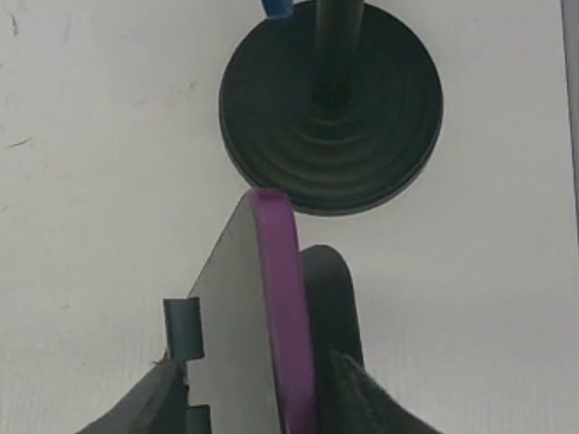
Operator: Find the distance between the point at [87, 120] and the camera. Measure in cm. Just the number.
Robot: 36.2
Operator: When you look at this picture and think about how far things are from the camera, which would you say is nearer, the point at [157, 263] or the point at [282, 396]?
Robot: point at [282, 396]
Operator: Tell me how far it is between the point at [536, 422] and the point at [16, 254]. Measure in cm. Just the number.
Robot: 27.0
